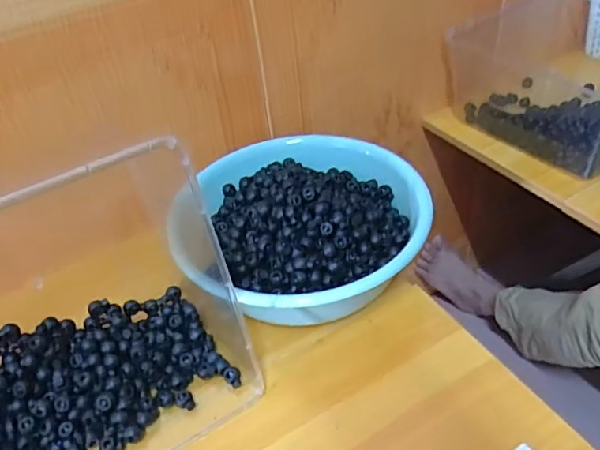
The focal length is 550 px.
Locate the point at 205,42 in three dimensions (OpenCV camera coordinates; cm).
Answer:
(-11.5, -22.3, 67.3)

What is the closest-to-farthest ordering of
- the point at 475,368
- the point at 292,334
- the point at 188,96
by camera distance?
the point at 475,368 < the point at 292,334 < the point at 188,96

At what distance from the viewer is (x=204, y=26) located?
661 mm

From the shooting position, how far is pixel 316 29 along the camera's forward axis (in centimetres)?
73.8

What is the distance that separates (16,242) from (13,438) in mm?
269

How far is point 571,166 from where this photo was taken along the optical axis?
0.764m

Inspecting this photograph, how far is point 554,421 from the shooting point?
512 mm

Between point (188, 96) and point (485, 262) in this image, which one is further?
point (485, 262)

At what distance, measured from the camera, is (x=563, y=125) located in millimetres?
740

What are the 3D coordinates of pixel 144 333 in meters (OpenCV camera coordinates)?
(-0.166, 0.116, 0.587)

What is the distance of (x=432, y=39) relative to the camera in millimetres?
828

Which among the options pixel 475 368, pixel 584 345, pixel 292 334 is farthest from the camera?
pixel 584 345

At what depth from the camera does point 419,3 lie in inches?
30.88

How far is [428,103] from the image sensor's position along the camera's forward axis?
906mm

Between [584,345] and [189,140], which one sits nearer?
[189,140]

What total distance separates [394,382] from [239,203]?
0.907 feet

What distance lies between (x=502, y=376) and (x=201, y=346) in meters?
0.313

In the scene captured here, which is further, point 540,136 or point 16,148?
point 540,136

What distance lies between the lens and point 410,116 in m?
0.914

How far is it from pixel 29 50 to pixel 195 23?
0.608 ft

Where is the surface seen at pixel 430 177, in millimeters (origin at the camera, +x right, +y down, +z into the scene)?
(243, -89, 1025)

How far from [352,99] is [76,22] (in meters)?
0.404

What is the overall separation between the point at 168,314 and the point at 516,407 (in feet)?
1.216
